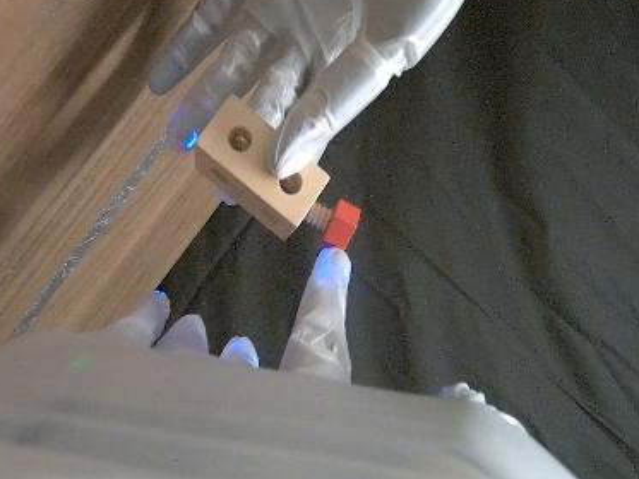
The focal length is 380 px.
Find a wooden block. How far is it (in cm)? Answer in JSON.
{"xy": [235, 139], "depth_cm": 17.7}
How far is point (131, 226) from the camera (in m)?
0.39
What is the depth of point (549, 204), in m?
0.64
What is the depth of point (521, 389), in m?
0.61
